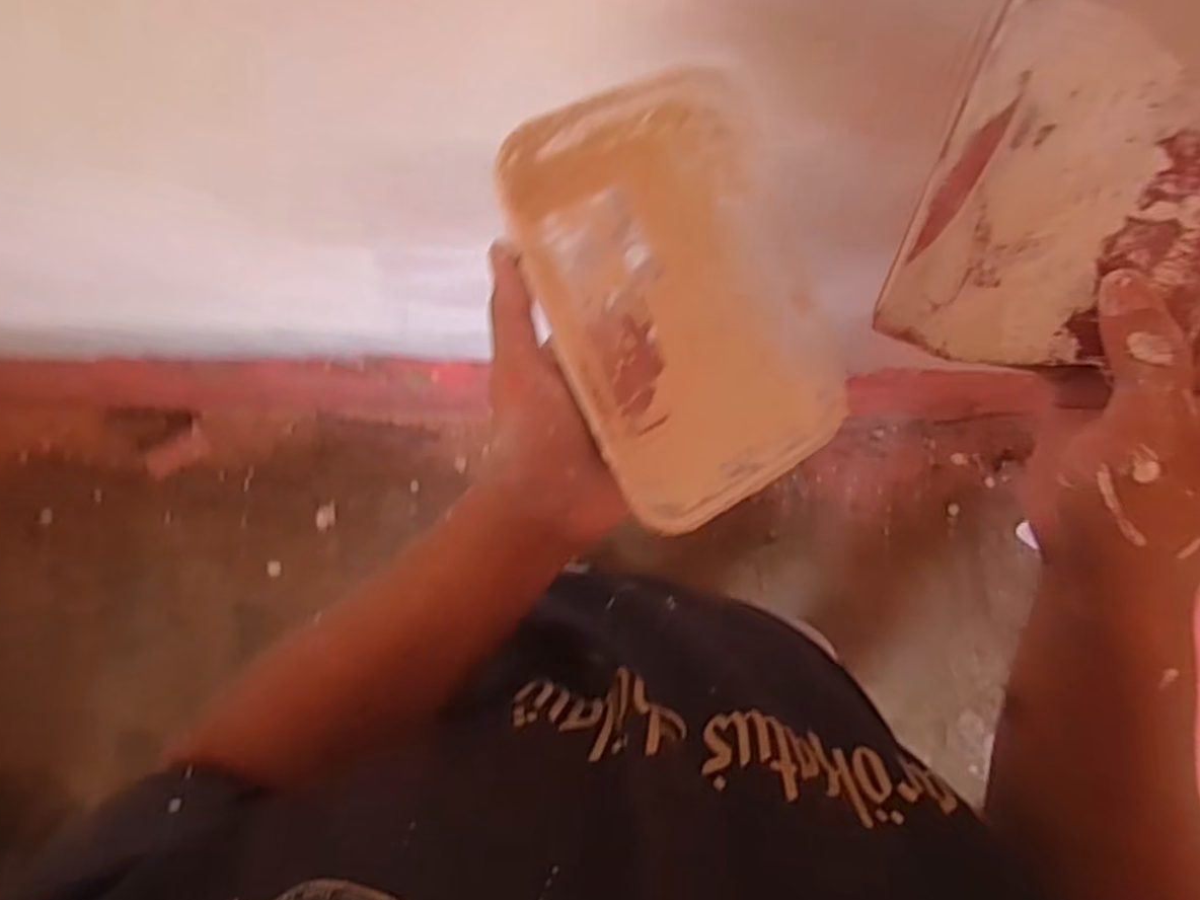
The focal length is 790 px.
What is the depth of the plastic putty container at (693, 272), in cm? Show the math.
Endpoints: (595, 95), (749, 499)
Physical size ≈ 18.7 cm
Apparent size = √((749 − 595)² + (499 − 95)²) = 432 px
Distance from the camera = focal length × physical size ÷ apparent size = 790 × 18.7 ÷ 432 = 34.2 cm
